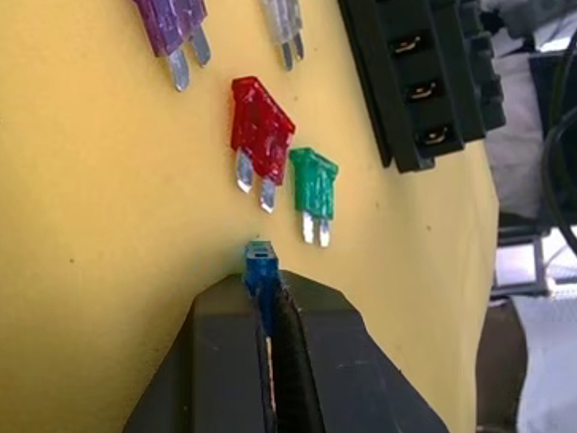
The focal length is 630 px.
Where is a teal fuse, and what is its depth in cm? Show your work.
Position in the image: (314, 170)
Edges: (312, 151), (325, 246)
Span in pixels = √((325 − 312)² + (246 − 151)²) = 96 px
Actual span ≈ 2.3 cm
Depth = focal length × actual span ÷ span in pixels = 630 × 2.3 ÷ 96 = 15.1 cm
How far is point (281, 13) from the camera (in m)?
0.143
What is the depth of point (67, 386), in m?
0.073
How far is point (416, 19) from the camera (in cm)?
19.3
